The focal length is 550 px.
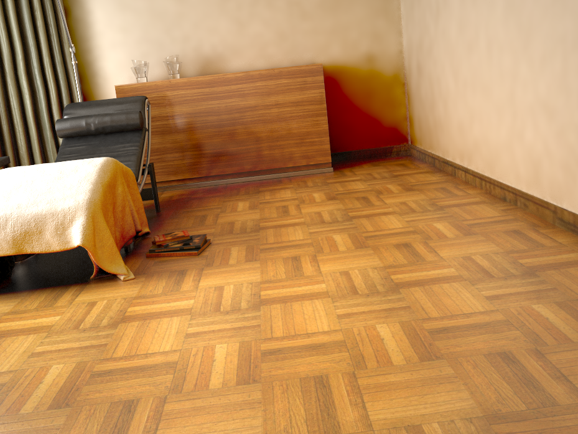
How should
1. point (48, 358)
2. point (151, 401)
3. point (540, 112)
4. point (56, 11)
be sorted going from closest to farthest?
point (151, 401)
point (48, 358)
point (540, 112)
point (56, 11)

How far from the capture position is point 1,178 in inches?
105

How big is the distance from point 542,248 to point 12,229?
227 cm

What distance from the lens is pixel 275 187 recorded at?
166 inches

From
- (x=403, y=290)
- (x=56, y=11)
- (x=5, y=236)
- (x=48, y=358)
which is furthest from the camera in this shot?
(x=56, y=11)

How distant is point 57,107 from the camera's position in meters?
4.39

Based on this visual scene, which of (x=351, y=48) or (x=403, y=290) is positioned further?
(x=351, y=48)

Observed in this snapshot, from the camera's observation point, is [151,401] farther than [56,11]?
No

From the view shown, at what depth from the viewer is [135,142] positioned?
3.64m

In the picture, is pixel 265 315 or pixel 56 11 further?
pixel 56 11

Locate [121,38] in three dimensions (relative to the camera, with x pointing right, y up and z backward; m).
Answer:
(-1.45, 1.53, -4.63)

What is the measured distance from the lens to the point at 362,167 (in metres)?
4.62

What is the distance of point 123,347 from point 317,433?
82cm

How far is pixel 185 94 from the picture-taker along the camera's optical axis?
435 cm

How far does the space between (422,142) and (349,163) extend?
2.17 feet

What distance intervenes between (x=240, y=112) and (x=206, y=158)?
472mm

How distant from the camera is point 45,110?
4.33 metres

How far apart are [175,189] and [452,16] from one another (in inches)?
99.1

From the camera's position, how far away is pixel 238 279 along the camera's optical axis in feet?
7.78

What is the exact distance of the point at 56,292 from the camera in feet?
8.04

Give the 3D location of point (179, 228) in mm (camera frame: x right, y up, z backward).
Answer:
(-657, -65, -3314)

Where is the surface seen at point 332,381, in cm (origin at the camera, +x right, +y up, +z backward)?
(12, -44, -154)

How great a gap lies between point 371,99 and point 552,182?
8.23ft
